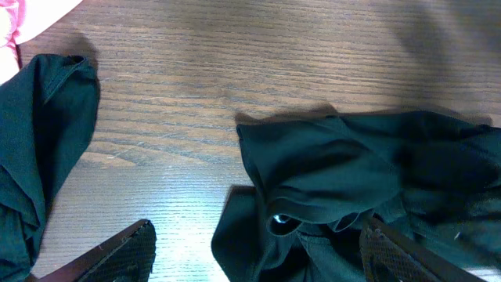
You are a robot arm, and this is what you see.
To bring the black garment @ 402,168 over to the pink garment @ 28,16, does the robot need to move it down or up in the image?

Up.

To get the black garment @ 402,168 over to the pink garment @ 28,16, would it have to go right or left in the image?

Left.

